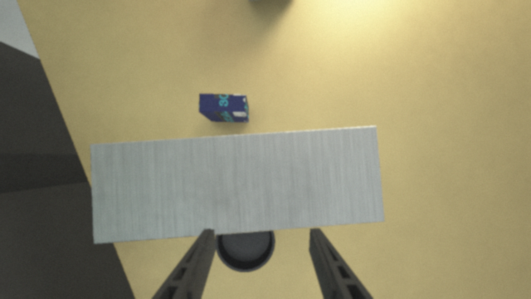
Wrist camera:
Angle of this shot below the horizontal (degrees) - 87°
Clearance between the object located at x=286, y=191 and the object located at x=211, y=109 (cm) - 2.3 centimeters
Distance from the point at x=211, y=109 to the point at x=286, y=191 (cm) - 9.9 centimeters
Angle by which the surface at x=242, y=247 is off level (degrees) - 0°
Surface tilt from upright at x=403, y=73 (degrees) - 90°
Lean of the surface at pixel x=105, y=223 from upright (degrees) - 90°
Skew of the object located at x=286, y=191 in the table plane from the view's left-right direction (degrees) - 4°
